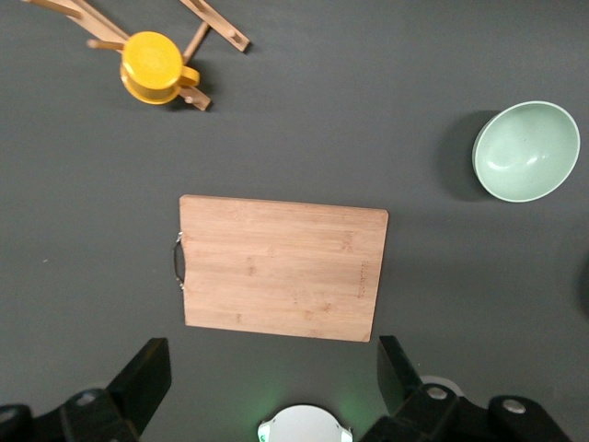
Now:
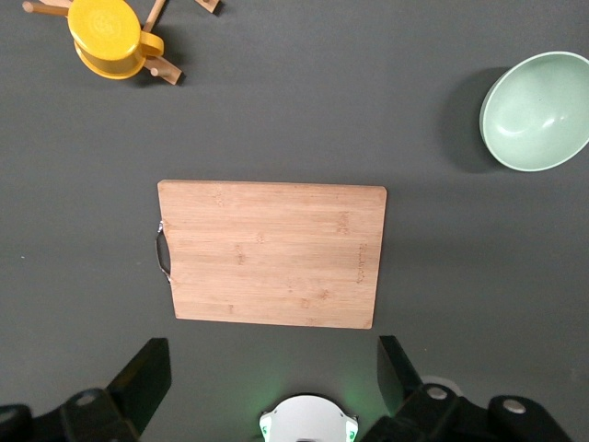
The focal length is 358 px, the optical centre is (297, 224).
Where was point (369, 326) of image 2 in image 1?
[367, 339]
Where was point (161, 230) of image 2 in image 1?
[179, 241]
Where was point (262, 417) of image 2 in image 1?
[261, 426]
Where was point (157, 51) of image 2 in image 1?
[193, 82]
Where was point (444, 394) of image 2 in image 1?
on the gripper
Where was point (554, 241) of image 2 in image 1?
[537, 266]
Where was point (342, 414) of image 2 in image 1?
[338, 425]
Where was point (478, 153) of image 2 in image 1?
[470, 184]
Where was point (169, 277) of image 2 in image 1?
[183, 285]
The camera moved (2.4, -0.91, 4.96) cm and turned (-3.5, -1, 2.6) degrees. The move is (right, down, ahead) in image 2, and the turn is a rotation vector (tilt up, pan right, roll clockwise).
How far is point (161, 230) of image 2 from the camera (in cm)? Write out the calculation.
Match in image 1: (179, 241)
Lens distortion: small
Without the rotation = (179, 241) rotated by (3.5, 1, -2.6) degrees = (186, 224)
Disparity in x = 186 − 161 = 25 px
Pixels from centre = 186 − 297 = -111 px
Depth = (focal length × move right − pixels from centre × move ahead) ÷ disparity = (358 × 2.4 − (-111) × 4.96) ÷ 25 = (859.2 − (-550.56)) ÷ 25 = 1409.76 ÷ 25 = 56.4 cm
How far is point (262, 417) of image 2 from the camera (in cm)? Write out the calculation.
Match in image 1: (261, 426)
Lens distortion: small
Without the rotation = (261, 426) rotated by (3.5, 1, -2.6) degrees = (277, 399)
Disparity in y = 399 − 417 = -18 px
Pixels from centre = 399 − 224 = 175 px
Depth = (focal length × move down − pixels from centre × move ahead) ÷ disparity = (358 × (-0.91) − 175 × 4.96) ÷ (-18) = (-325.78 − 868) ÷ (-18) = -1193.78 ÷ (-18) = 66.3 cm
